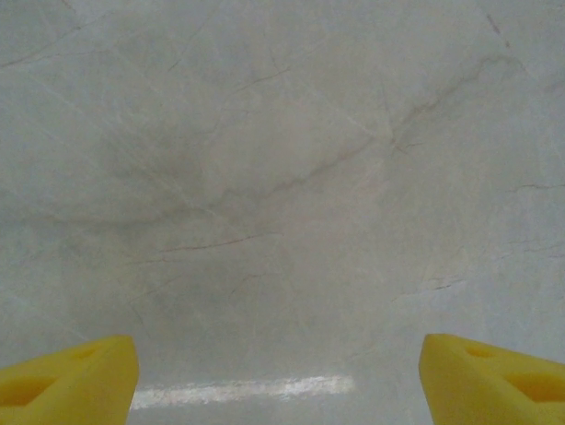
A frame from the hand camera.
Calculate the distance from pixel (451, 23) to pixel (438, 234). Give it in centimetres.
Somewhere around 8.7 cm.
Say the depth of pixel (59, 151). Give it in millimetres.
Pixel (59, 151) sits about 109 mm away.
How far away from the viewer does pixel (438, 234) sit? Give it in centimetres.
Roughly 16.0 cm.
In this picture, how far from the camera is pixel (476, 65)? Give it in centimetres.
Estimated at 15.3 cm.
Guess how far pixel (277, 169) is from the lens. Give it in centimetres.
I'd estimate 13.2 cm.
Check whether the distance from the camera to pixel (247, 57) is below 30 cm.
Yes.
